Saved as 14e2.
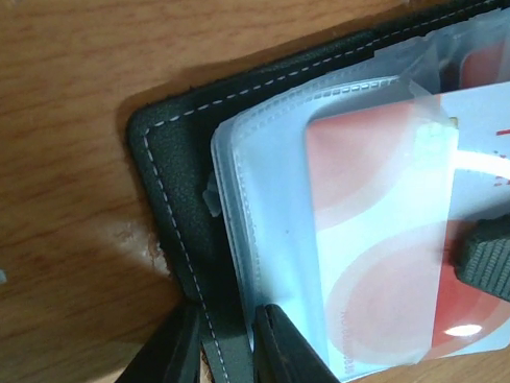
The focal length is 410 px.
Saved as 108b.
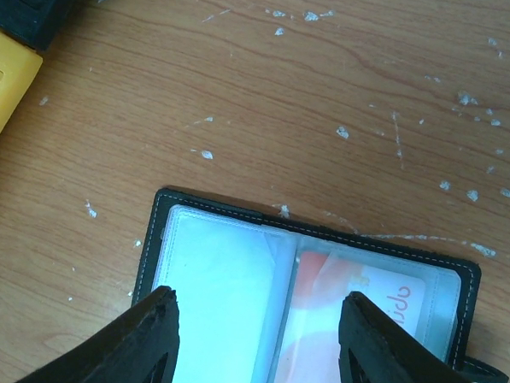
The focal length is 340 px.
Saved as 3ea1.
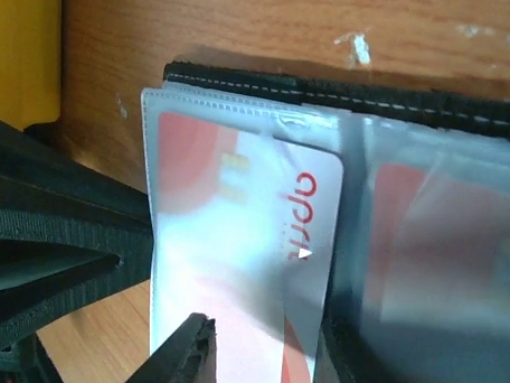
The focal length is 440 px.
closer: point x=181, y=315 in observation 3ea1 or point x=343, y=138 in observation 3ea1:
point x=343, y=138 in observation 3ea1
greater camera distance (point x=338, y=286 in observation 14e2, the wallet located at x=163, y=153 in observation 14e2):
point x=338, y=286 in observation 14e2
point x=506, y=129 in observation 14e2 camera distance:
90 mm
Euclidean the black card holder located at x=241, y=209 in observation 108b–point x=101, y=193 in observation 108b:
80 mm
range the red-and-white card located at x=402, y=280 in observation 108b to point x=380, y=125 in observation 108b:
71 mm
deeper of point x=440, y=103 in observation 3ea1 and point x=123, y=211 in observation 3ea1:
point x=123, y=211 in observation 3ea1
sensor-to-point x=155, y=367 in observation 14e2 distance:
64 mm
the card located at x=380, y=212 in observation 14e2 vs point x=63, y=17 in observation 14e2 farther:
the card located at x=380, y=212 in observation 14e2
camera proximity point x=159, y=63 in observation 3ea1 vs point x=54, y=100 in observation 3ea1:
point x=159, y=63 in observation 3ea1
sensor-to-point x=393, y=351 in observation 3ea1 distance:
77 mm
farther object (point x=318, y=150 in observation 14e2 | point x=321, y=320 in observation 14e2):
point x=321, y=320 in observation 14e2
